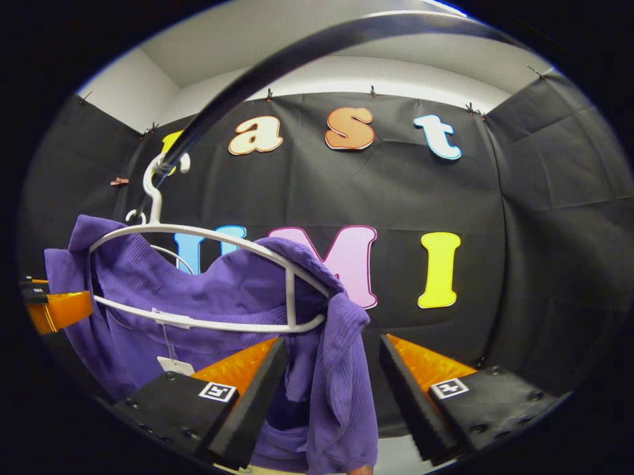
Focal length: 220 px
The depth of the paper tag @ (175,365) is 0.149m.
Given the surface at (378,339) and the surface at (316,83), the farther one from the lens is the surface at (316,83).
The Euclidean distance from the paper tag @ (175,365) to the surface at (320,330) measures 0.173m.
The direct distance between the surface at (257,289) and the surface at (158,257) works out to 0.146m.
